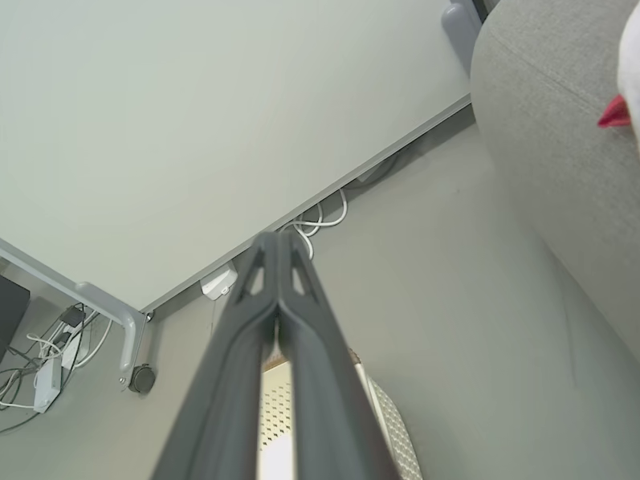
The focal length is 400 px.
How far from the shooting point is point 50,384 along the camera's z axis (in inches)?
44.36

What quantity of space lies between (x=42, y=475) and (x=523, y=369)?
3.751 ft

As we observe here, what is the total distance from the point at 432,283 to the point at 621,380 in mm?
261

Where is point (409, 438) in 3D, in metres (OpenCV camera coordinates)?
(0.106, 0.237, 0.487)

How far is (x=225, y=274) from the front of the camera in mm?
942

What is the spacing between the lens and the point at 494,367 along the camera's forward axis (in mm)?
527

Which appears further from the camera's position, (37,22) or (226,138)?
(226,138)

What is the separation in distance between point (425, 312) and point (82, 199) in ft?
2.197

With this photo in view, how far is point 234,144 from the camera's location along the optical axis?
2.343 ft

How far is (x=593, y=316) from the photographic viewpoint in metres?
0.497

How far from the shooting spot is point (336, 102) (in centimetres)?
69.7

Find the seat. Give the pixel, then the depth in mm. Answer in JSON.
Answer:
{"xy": [579, 179], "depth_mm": 267}

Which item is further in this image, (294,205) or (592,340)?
(294,205)

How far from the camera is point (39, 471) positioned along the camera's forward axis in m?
0.951

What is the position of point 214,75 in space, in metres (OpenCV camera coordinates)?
(-0.176, -0.273, 0.626)

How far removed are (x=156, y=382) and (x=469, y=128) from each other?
0.885m

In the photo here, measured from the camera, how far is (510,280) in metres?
0.580
